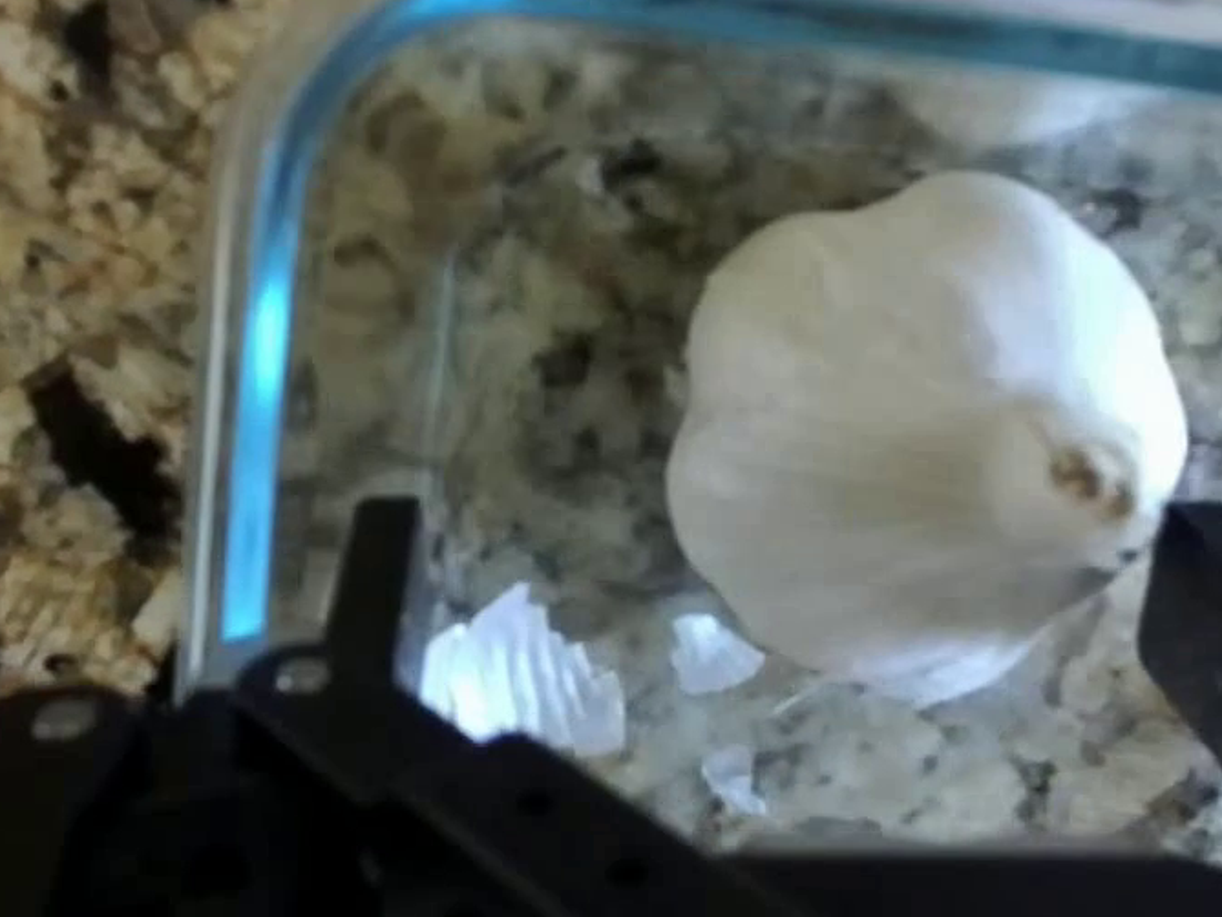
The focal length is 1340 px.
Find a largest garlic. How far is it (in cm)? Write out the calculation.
Pixel: (934, 439)
Endpoints: (721, 596), (1106, 247)
Span in pixels = √((1106 - 721)² + (596 - 247)²) = 520 px
Physical span ≈ 6.2 cm
Depth = focal length × physical span / span in pixels = 1340 × 6.2 / 520 = 16.0 cm
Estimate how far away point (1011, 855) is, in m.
0.10
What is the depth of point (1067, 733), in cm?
20.0
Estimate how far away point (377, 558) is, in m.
0.14
